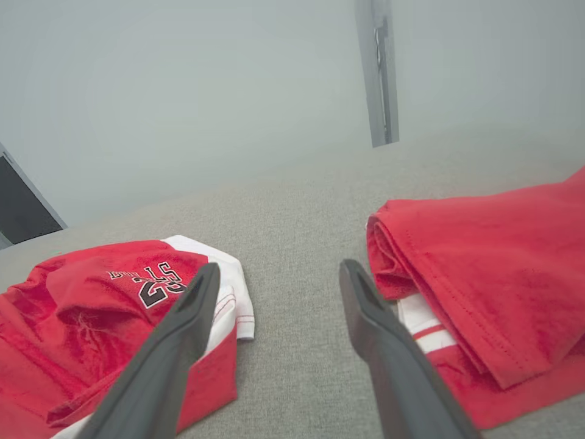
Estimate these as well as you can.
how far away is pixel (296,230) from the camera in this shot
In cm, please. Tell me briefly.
Pixel (296,230) sits 31.1cm from the camera.
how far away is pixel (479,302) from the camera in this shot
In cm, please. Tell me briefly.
Pixel (479,302) sits 17.1cm from the camera.
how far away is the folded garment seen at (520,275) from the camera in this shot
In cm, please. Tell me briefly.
The folded garment seen at (520,275) sits 16.4cm from the camera.
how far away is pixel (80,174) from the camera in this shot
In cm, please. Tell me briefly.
Pixel (80,174) sits 83.4cm from the camera.
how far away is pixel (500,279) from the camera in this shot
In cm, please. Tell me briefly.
Pixel (500,279) sits 16.9cm from the camera.
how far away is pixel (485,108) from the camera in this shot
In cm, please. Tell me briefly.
Pixel (485,108) sits 72.2cm from the camera.
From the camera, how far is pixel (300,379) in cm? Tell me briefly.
Seen from the camera, pixel (300,379) lies at a depth of 18.5cm.
